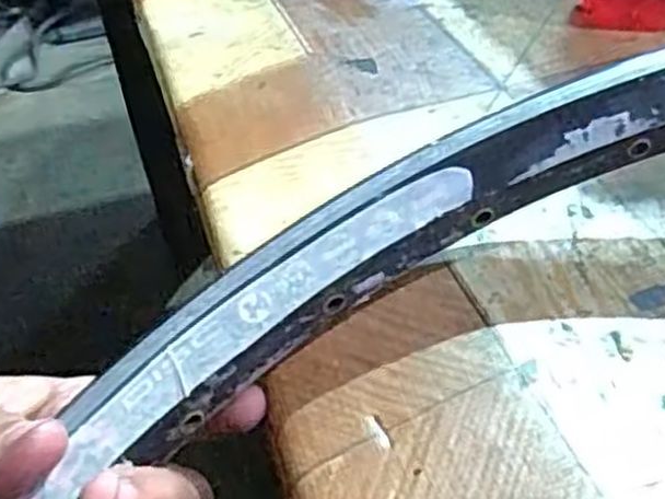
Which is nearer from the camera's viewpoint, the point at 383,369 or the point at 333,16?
the point at 383,369

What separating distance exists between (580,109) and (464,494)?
0.340 feet

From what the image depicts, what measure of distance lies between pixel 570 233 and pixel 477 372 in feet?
0.208

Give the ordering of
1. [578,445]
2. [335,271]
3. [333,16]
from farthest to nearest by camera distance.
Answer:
[333,16]
[335,271]
[578,445]

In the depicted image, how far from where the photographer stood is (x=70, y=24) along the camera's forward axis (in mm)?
2487

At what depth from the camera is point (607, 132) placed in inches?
8.61

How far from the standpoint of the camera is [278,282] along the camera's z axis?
0.219m

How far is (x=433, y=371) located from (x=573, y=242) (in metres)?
0.065

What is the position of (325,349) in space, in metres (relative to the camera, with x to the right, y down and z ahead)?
(-0.002, 0.027, 0.233)

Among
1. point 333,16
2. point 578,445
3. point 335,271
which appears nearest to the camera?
point 578,445

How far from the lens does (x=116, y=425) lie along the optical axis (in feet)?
0.690

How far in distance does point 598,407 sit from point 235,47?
0.248 m

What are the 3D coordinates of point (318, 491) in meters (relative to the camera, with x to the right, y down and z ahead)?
(-0.003, 0.057, 0.202)

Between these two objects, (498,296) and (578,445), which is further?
(498,296)

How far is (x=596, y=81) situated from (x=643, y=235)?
0.054m

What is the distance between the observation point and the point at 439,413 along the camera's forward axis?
207 mm

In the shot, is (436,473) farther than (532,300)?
No

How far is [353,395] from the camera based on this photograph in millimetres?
218

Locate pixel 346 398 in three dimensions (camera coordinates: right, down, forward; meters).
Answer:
(0.004, 0.038, 0.218)

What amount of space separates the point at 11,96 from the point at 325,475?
224.5 centimetres

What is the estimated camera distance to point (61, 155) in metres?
2.043

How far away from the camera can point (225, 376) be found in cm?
21.7

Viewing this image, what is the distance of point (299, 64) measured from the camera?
356 millimetres
